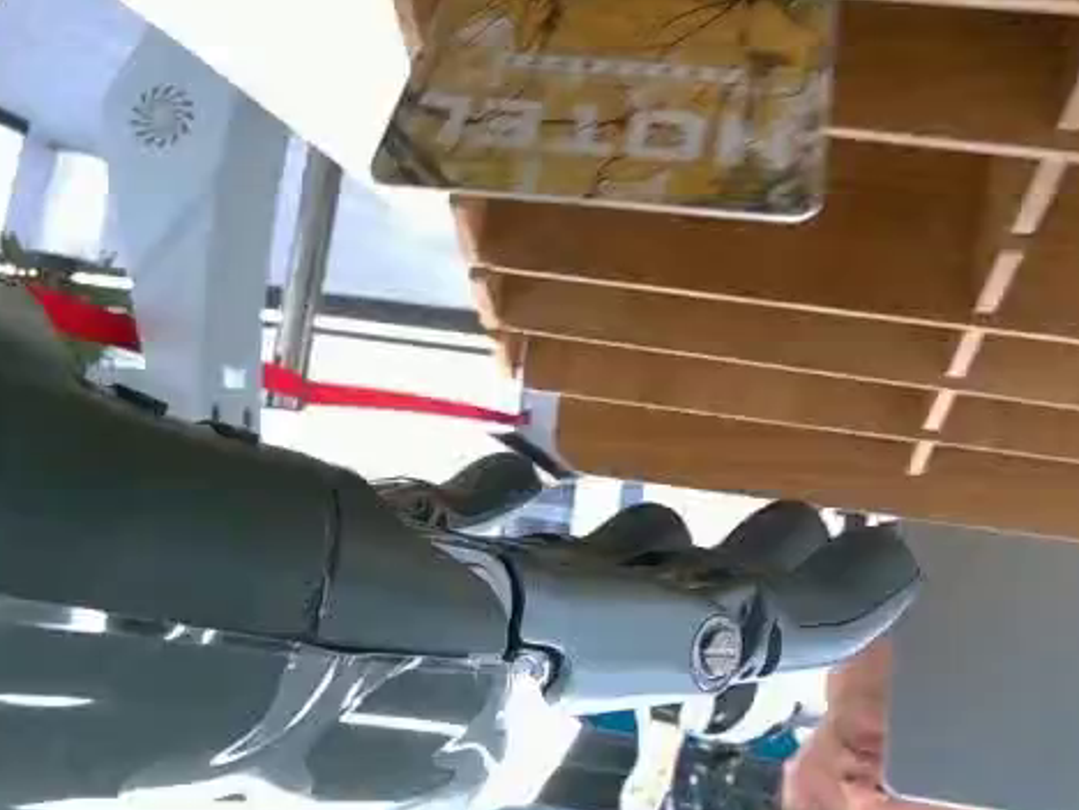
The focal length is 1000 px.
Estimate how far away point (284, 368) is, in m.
1.939
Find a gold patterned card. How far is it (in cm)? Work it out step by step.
Pixel: (600, 93)
Edge pixels: (414, 75), (827, 110)
Span in the image = sqrt((827 - 414)^2 + (110 - 75)^2) = 414 px
Actual span: about 5.4 cm
Depth = focal length * actual span / span in the image = 1000 * 5.4 / 414 = 13.0 cm
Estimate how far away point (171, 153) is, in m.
1.397
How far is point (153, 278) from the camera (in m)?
1.367
